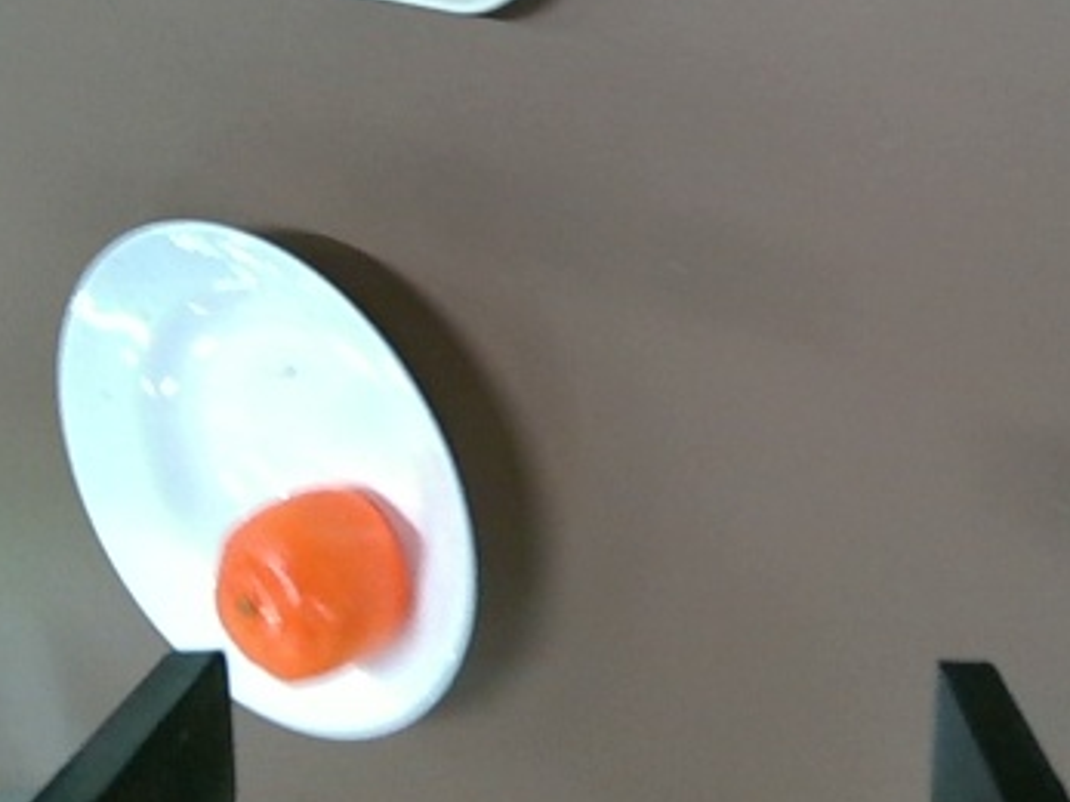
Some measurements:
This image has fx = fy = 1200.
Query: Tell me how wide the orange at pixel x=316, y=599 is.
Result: 70 mm
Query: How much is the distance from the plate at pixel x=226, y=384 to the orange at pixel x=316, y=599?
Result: 109 mm
